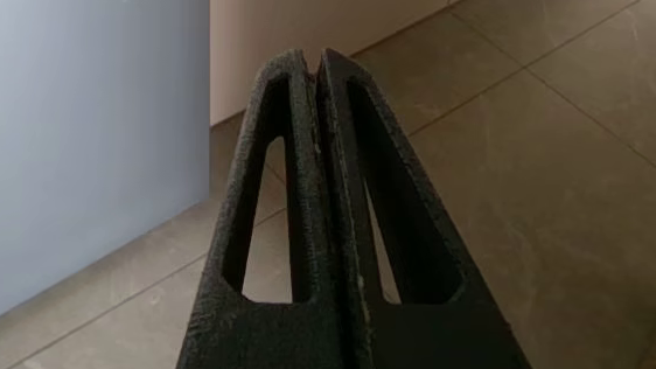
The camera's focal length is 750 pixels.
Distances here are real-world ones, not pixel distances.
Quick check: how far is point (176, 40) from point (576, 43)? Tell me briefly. Somewhere around 1.1 m.
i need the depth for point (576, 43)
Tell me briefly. About 1.7 m from the camera.
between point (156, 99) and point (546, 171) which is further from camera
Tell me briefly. Point (546, 171) is further away.
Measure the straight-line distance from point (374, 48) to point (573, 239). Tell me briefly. I'd say 0.6 m.
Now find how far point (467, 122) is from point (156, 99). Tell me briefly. About 0.7 m, straight-line.
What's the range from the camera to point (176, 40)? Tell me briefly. About 1.0 m from the camera.
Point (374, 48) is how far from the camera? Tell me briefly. Roughly 1.6 m from the viewpoint.
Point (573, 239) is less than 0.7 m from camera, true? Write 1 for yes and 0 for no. 0
